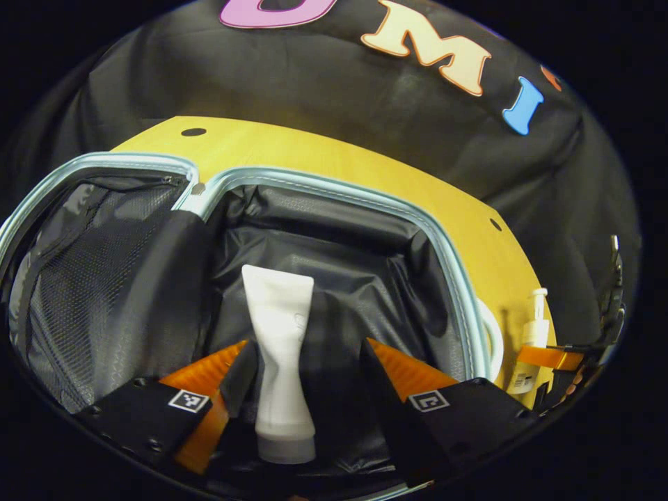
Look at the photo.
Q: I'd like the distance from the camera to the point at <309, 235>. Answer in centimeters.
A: 22.4 centimeters
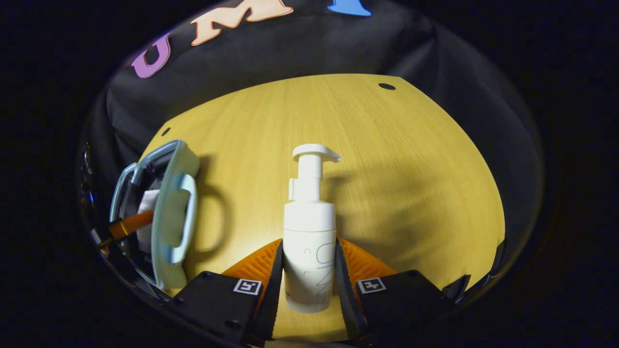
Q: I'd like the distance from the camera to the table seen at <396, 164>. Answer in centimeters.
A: 21.6 centimeters
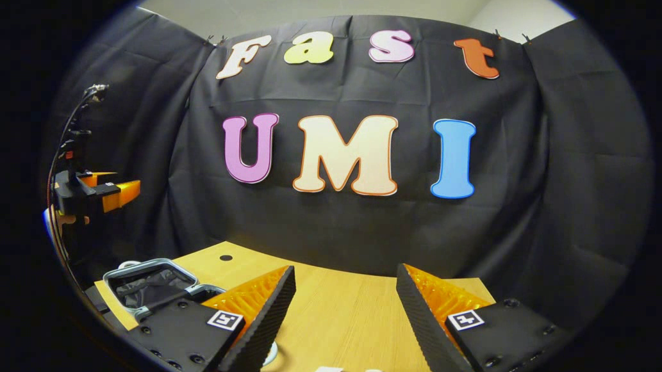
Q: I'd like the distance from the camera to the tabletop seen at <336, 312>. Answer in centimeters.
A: 45.9 centimeters
